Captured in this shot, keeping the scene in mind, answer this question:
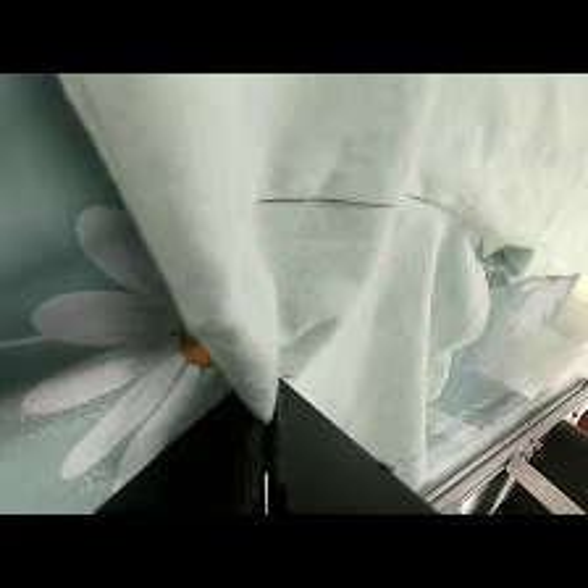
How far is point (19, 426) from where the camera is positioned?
0.459 feet

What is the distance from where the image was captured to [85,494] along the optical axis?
169 millimetres

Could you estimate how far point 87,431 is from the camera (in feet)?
0.511

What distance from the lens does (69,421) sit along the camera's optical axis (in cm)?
14.9

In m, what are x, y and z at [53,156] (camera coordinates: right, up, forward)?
(-0.039, 0.027, 0.113)

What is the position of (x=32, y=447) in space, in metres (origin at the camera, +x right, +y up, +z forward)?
(-0.056, -0.033, 0.146)

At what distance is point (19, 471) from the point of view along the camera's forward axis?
147mm

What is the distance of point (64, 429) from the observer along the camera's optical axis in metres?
0.150

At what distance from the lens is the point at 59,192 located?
0.385ft

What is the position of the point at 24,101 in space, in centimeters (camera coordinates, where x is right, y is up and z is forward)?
(-4.1, 3.4, 10.5)

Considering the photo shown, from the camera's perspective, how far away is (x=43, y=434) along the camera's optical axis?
0.146 meters

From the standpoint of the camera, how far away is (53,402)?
0.469 feet
